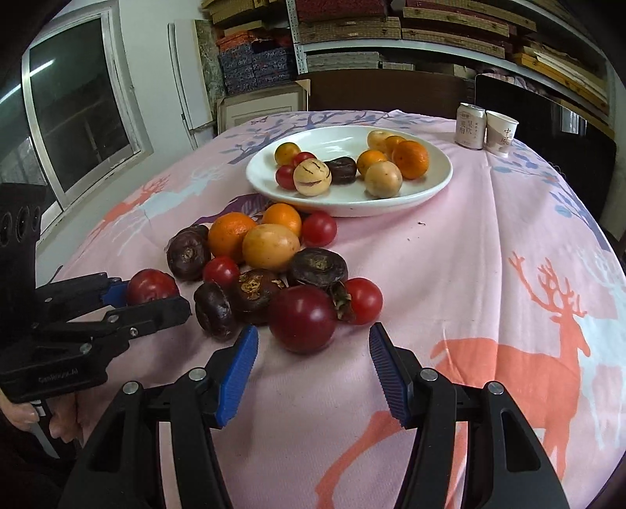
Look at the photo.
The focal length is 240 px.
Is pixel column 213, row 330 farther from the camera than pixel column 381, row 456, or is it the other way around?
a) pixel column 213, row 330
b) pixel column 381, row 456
a) pixel column 213, row 330
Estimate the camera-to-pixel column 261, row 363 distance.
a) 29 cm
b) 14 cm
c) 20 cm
b) 14 cm
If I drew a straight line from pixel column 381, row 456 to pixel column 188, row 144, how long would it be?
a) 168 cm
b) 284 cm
a) 168 cm
